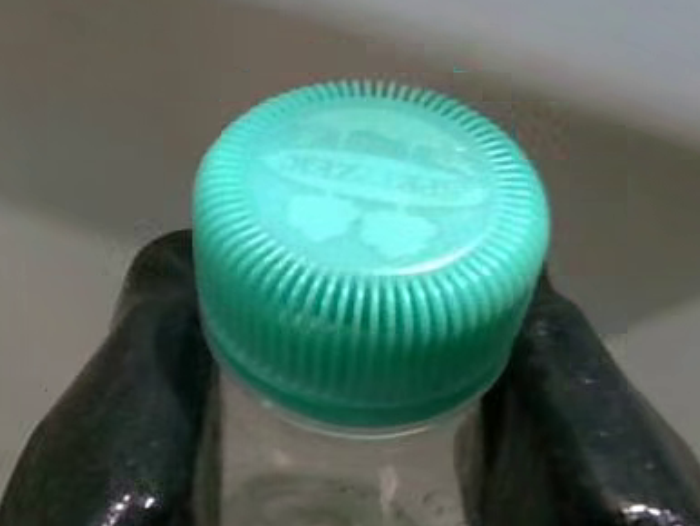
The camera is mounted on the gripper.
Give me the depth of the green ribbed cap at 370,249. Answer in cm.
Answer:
6.3
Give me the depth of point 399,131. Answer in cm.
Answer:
7.5
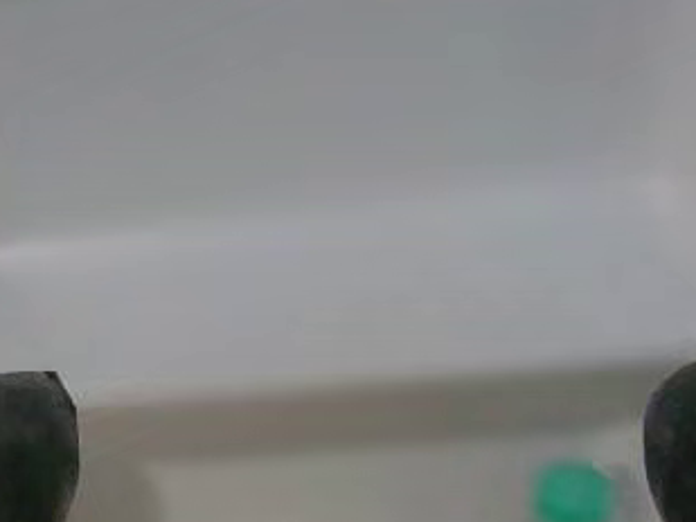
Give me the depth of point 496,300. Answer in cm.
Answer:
27.0
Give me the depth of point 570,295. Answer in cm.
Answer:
26.7
